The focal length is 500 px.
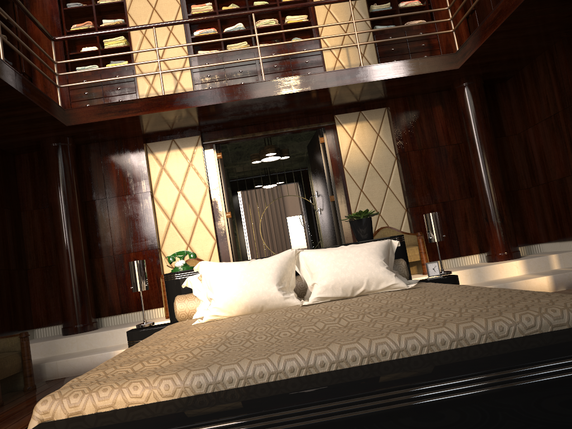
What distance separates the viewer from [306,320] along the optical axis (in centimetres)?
167

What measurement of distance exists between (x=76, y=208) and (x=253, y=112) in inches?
79.0

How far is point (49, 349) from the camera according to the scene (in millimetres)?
4401

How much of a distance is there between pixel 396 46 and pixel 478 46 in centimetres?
144

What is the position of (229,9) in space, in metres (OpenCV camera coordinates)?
(-0.65, -2.38, 5.74)

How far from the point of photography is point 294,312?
195 cm

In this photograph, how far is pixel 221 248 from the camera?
5.43 meters

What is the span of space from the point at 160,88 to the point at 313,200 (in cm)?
285

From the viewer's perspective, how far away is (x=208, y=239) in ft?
17.4

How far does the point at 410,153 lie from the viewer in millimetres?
5398

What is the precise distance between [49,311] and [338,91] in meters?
3.68

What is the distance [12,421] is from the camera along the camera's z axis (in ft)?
8.84

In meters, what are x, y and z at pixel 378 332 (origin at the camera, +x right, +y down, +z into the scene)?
(0.24, 0.30, 1.27)

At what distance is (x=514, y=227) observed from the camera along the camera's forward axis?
17.6 feet

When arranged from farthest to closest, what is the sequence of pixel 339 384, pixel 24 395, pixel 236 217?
pixel 236 217 > pixel 24 395 > pixel 339 384

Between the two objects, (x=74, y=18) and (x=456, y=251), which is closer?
(x=456, y=251)

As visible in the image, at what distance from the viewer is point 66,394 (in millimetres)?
1166

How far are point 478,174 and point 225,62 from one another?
9.12 ft

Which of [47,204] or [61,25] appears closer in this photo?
[47,204]

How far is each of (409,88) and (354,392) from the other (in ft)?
15.5

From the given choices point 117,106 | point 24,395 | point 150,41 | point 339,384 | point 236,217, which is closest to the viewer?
point 339,384

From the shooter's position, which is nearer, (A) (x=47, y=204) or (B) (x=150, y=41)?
(A) (x=47, y=204)

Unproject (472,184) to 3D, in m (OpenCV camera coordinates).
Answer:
(1.96, -0.31, 5.20)
